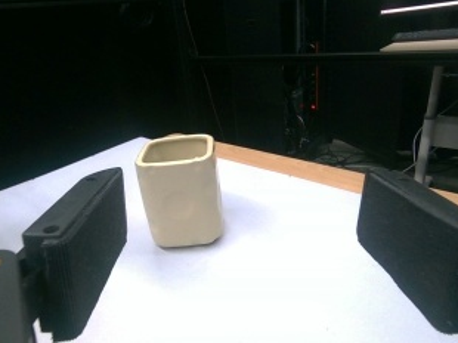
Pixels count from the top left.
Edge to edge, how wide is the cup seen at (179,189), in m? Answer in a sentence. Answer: In reality, the cup seen at (179,189) is 0.081 m wide.
